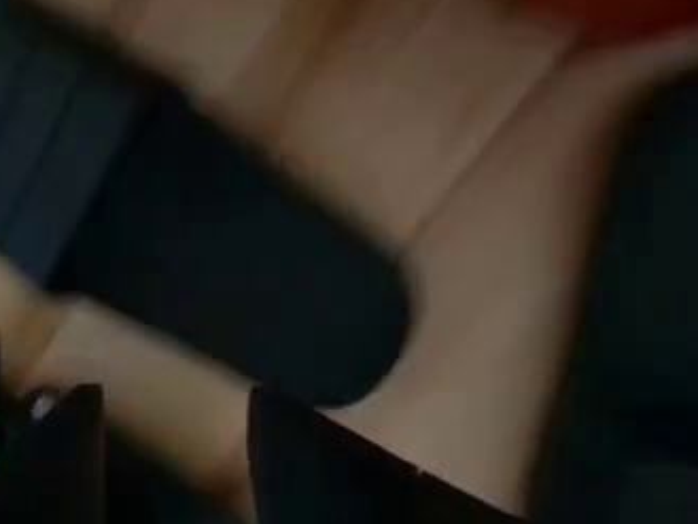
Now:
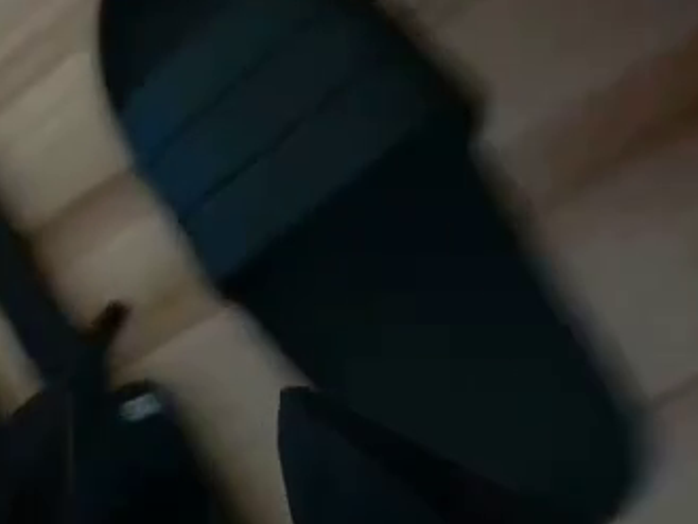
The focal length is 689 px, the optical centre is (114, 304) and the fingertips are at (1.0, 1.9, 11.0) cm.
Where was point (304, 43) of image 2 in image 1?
[29, 80]
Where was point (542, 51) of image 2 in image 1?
[216, 13]
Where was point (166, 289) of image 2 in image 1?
[22, 308]
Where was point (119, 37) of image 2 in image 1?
out of view
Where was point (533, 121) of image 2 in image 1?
[237, 66]
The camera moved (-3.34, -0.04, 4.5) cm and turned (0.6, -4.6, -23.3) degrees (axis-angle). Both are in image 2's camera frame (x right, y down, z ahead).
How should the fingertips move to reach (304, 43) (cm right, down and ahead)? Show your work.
Same point in image 1: (29, 80)
Lens distortion: small
With the camera's turn undone = (29, 80) rotated by (-0.6, 4.6, 23.3) degrees = (177, 84)
Shift in x = 177 − 304 = -127 px
Pixels from centre = 177 − 114 = 63 px
Depth = (focal length × move right − pixels from centre × move ahead) ÷ shift = (689 × (-3.34) − 63 × 4.5) ÷ (-127) = (-2301.26 − 283.5) ÷ (-127) = -2584.76 ÷ (-127) = 20.4 cm
Right of the camera = (x − centre x) × depth ÷ focal length = (304 − 114) × 20.4 ÷ 689 = 5.6 cm
Down from the camera = (y − centre y) × depth ÷ focal length = (43 − 304) × 20.4 ÷ 689 = -7.7 cm
Offset = (right, down, depth) − fingertips = (5.6, -7.7, 20.4) − (1.0, 1.9, 11.0) = (4.6, -9.6, 9.4) cm
Would closing now pinch that exact spot? no
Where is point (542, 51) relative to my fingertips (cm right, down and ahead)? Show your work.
Same point in image 1: (216, 13)
Lens distortion: small
With the camera's turn undone = (216, 13) rotated by (-0.6, 4.6, 23.3) degrees = (379, 91)
Shift in x = 379 − 542 = -163 px
Pixels from centre = 379 − 114 = 265 px
Depth = (focal length × move right − pixels from centre × move ahead) ÷ shift = (689 × (-3.34) − 265 × 4.5) ÷ (-163) = (-2301.26 − 1192.5) ÷ (-163) = -3493.76 ÷ (-163) = 21.4 cm
Right of the camera ≈ 13.4 cm
Down from the camera ≈ -8.0 cm
Offset = (right, down, depth) − fingertips = (13.4, -8.0, 21.4) − (1.0, 1.9, 11.0) = (12.4, -9.9, 10.4) cm
Would closing now pinch that exact spot? no
